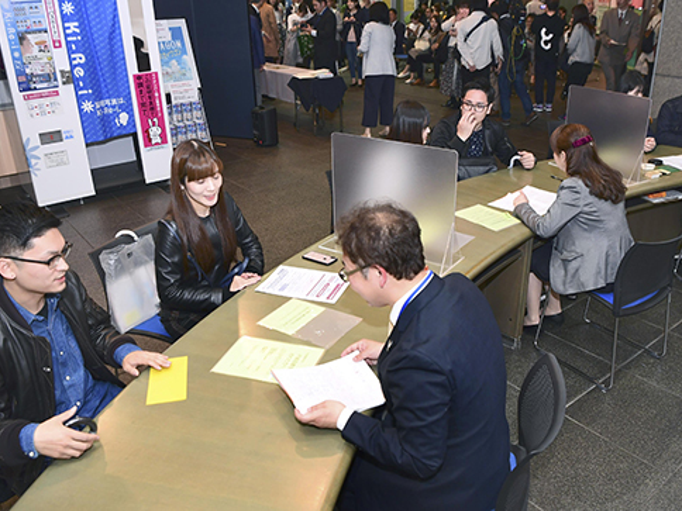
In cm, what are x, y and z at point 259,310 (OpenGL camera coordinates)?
(-31, -21, -233)

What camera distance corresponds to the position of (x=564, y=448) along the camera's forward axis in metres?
2.68

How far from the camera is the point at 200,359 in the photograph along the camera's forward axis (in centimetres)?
203

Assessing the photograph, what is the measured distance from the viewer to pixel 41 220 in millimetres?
1863

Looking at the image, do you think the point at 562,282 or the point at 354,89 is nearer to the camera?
the point at 562,282

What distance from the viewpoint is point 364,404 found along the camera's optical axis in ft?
5.82

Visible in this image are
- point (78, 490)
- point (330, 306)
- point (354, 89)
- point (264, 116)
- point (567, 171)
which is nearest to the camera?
point (78, 490)

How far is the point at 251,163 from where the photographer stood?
6873 mm

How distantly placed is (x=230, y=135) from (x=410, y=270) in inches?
264

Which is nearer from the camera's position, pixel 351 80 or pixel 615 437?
pixel 615 437

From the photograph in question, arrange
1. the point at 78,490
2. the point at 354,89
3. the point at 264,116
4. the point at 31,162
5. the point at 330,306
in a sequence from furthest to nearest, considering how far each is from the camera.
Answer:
the point at 354,89 > the point at 264,116 > the point at 31,162 > the point at 330,306 > the point at 78,490

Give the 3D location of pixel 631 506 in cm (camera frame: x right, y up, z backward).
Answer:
(115, -99, -236)

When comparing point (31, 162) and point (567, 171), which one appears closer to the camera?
point (567, 171)

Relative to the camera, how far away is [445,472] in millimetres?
1590

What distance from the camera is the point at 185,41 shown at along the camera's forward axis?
6338mm

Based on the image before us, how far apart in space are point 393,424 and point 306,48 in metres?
9.64

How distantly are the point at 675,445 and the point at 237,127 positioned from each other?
6.38 m

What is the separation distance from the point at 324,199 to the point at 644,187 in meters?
2.99

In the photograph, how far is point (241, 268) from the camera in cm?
292

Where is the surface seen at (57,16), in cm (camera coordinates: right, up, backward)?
(-228, 192, -490)

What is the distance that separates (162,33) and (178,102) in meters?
0.69

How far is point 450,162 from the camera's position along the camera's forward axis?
2.45 m

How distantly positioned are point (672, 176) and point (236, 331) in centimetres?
306
